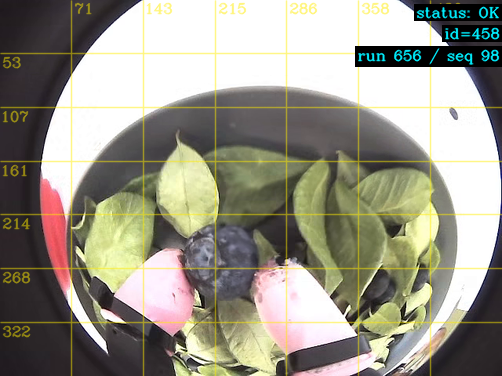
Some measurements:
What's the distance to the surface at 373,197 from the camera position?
4.6 in
